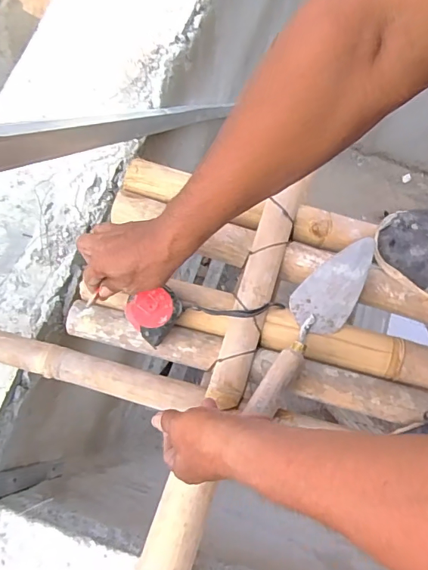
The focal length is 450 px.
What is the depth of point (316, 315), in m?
0.535
